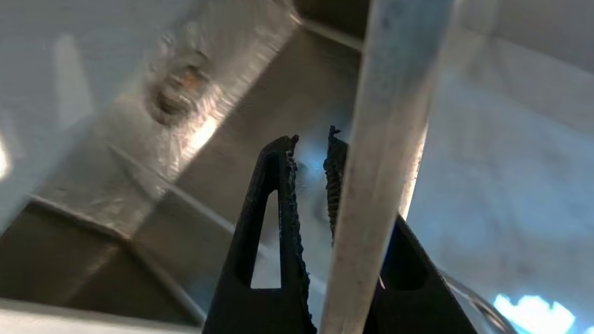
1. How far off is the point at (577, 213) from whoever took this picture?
Around 68.9 cm.
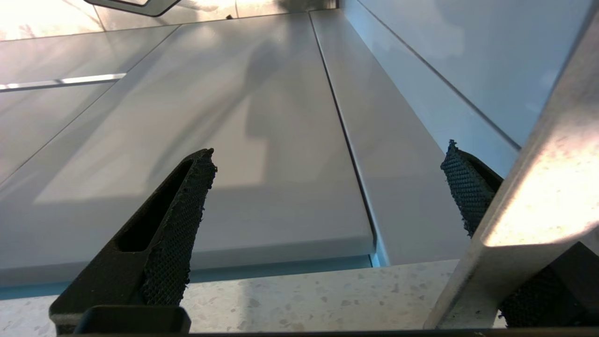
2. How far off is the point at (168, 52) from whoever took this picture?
Around 55.7 cm.
